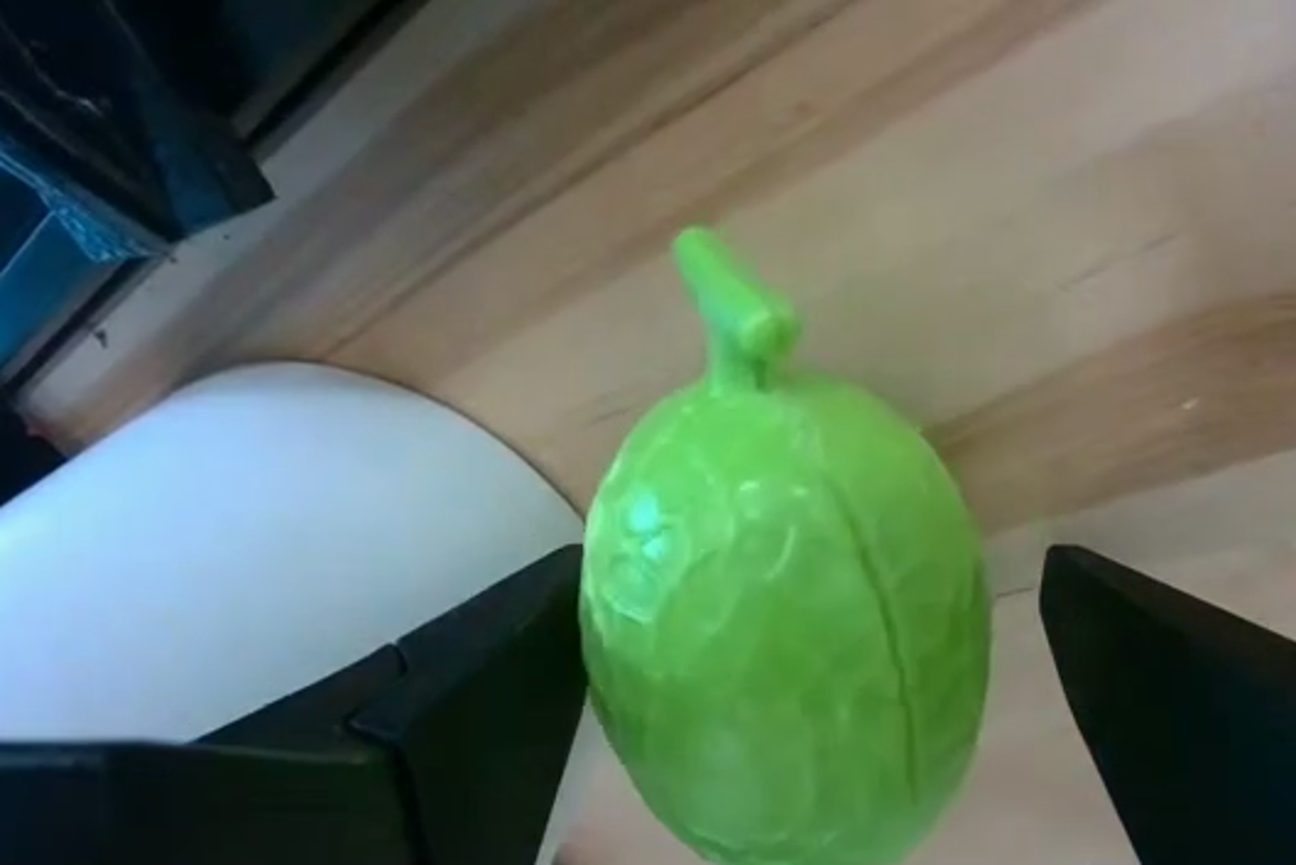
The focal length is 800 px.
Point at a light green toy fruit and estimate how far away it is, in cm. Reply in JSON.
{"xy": [785, 643], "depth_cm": 8.0}
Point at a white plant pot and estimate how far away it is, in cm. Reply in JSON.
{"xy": [246, 577], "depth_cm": 9.6}
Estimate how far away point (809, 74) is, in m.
0.082
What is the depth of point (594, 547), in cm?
8.8
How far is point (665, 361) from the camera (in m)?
0.106
